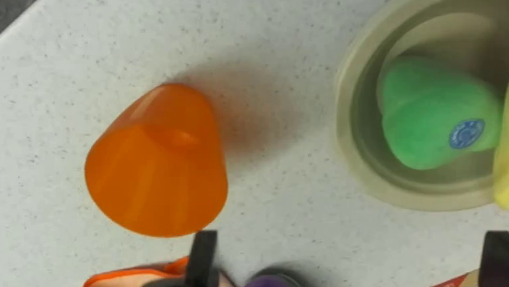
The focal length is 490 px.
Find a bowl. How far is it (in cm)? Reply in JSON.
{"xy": [457, 18], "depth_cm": 28.3}
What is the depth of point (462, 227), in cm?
38.1
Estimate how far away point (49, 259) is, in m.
0.406
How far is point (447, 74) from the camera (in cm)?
26.2
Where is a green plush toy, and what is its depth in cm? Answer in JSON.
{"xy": [439, 103], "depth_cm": 25.6}
